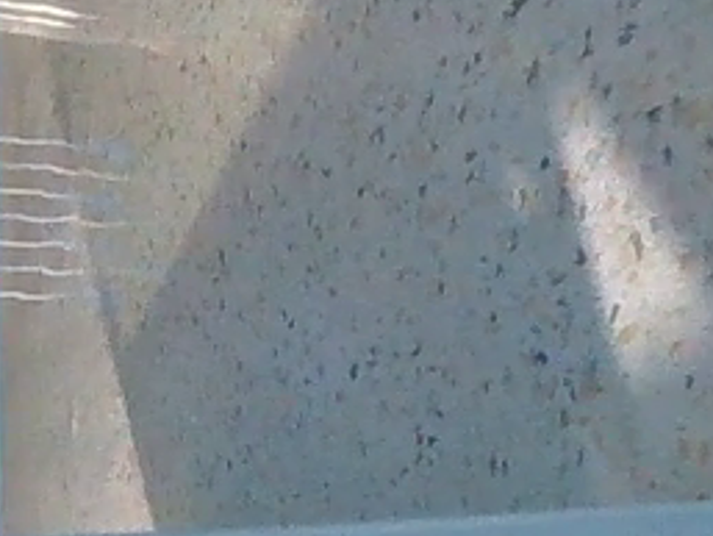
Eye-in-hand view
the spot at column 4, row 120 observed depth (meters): 0.65
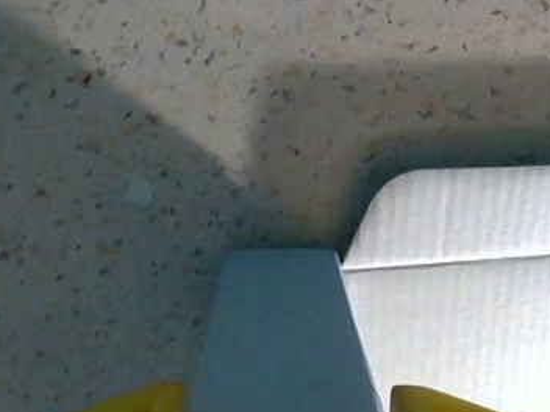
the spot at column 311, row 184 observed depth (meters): 0.17
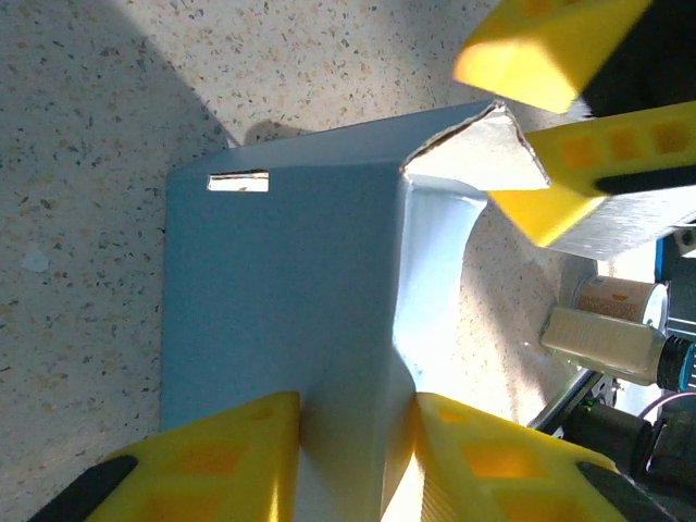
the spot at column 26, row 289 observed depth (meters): 0.14
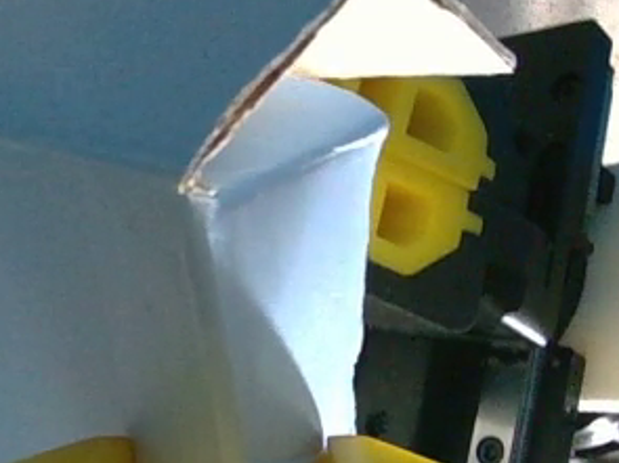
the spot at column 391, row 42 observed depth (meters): 0.10
